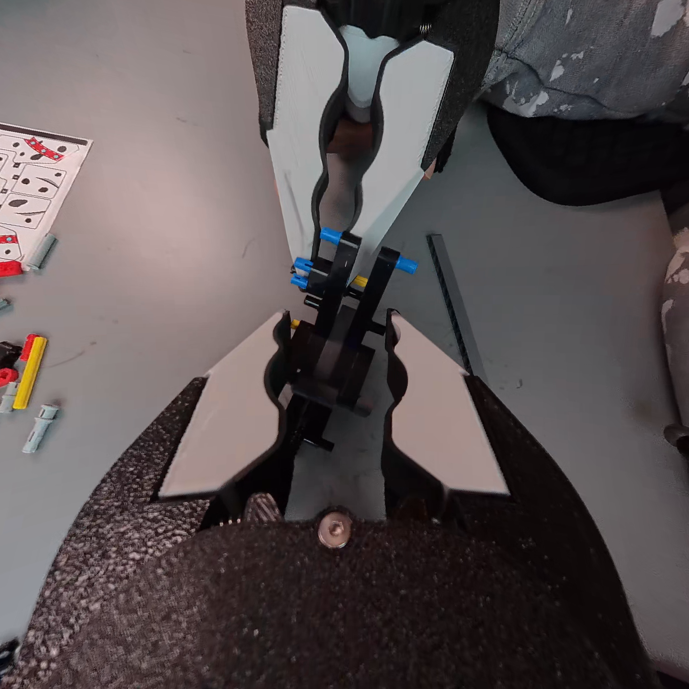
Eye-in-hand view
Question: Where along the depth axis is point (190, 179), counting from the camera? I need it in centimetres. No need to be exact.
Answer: Around 21 centimetres.

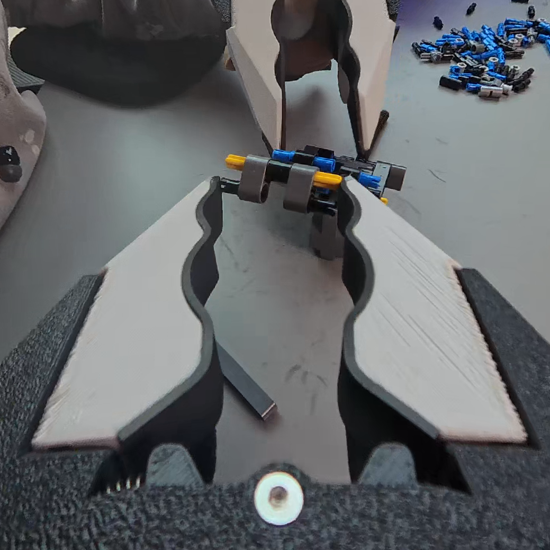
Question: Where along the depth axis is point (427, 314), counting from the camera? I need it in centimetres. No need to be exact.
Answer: Around 8 centimetres.

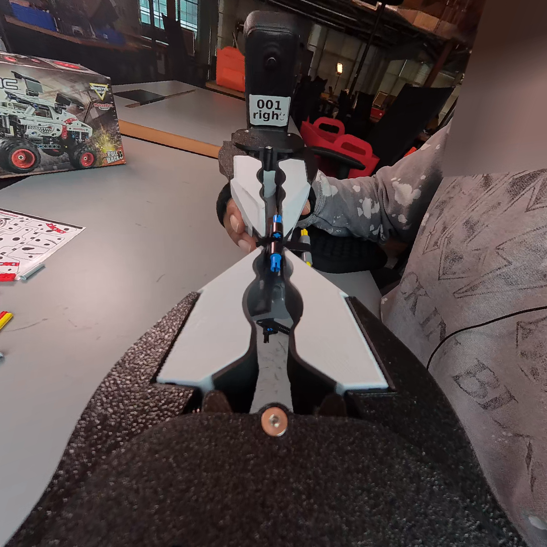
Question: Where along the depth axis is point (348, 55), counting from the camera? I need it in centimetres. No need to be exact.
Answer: Around 482 centimetres.

